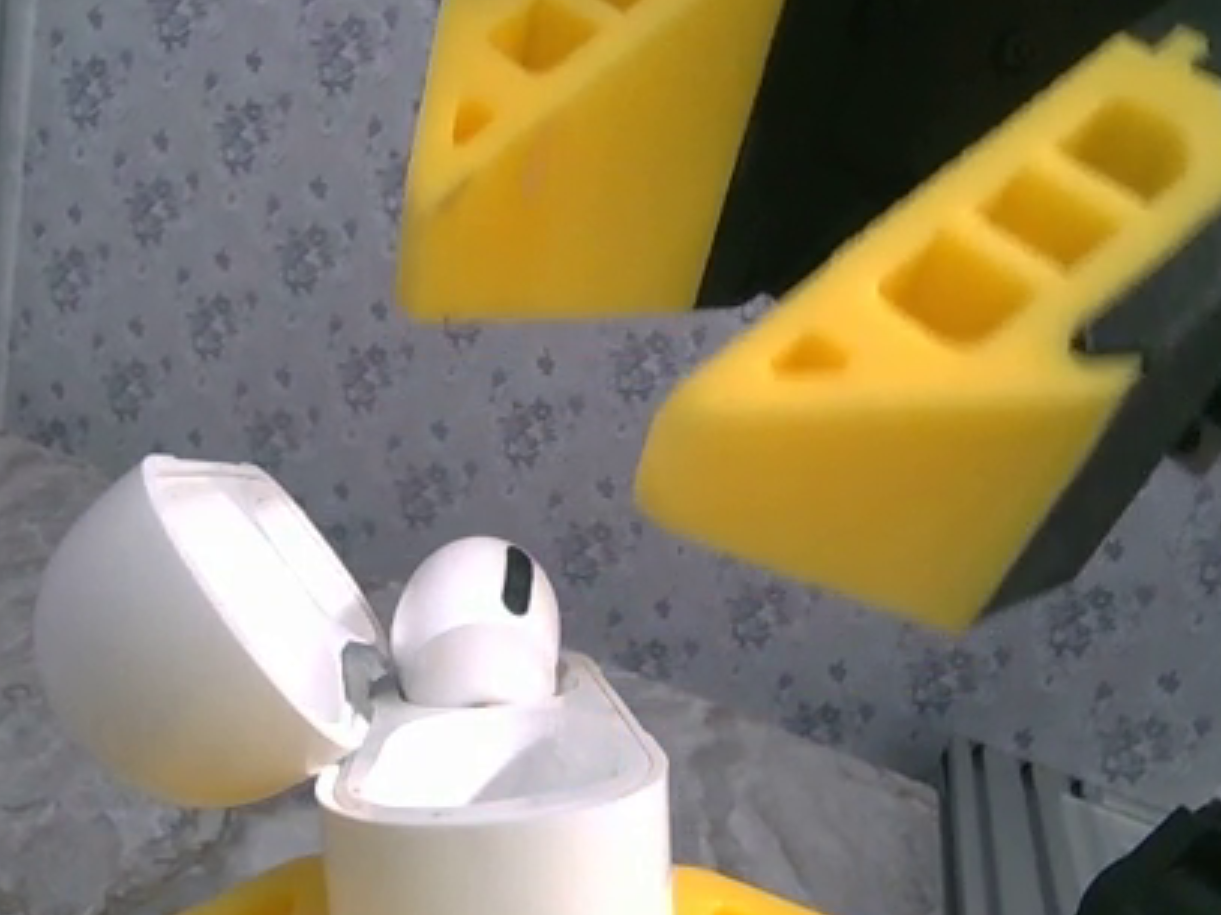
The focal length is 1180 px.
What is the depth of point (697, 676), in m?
0.736
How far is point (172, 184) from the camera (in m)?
0.718
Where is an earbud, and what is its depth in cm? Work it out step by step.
Pixel: (478, 616)
Endpoints: (394, 622), (559, 622)
Apparent size = 559 - 394 = 165 px
Physical size ≈ 1.2 cm
Distance from the camera = focal length * physical size / apparent size = 1180 * 1.2 / 165 = 8.6 cm
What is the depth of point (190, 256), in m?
0.729
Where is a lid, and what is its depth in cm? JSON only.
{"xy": [205, 619], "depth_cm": 7.1}
